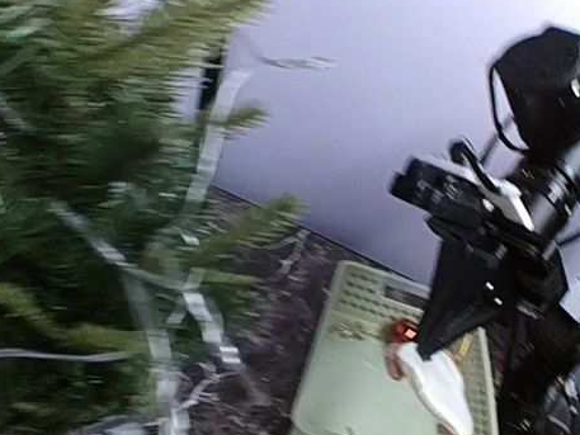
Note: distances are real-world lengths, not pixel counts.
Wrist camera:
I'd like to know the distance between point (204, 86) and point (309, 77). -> 23.1 cm
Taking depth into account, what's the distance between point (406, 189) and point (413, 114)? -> 55.7 cm
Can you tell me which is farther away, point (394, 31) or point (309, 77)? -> point (309, 77)
